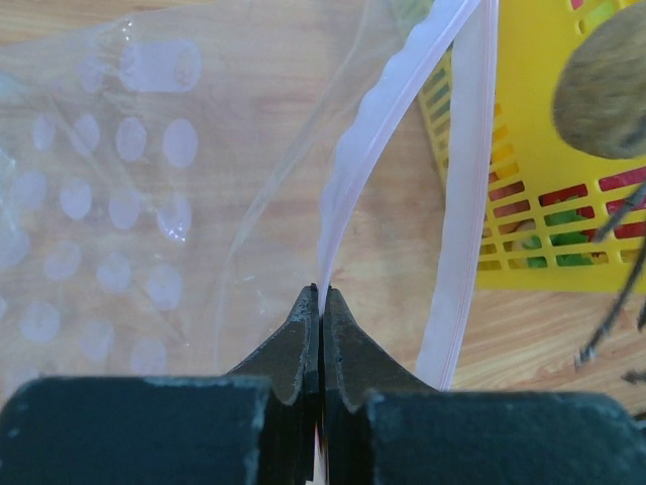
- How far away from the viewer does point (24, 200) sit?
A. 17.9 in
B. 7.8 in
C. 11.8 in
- C. 11.8 in
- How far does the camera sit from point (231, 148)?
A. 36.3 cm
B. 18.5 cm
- A. 36.3 cm
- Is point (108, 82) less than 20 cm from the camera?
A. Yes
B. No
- B. No
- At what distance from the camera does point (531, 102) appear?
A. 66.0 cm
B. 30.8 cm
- B. 30.8 cm
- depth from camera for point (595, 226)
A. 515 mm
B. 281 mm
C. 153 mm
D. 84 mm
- B. 281 mm
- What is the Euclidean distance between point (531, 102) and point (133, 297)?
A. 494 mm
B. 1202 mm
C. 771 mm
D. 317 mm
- D. 317 mm
